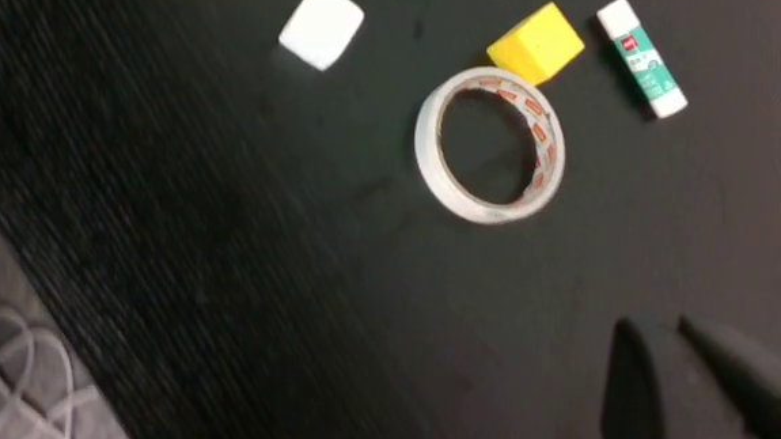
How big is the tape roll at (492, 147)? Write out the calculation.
True span ≈ 9.4 cm
Edge pixels: (470, 69), (508, 220)
Span in pixels = √((508 - 470)² + (220 - 69)²) = 156 px
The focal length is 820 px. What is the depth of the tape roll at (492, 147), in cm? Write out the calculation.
Distance from the camera = focal length × true span / span in pixels = 820 × 9.4 / 156 = 49.4 cm
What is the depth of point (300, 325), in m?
0.451
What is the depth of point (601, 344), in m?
0.513
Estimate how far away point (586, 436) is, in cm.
49.5
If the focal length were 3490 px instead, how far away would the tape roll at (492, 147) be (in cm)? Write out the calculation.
Distance from the camera = focal length × true span / span in pixels = 3490 × 9.4 / 156 = 210.3 cm
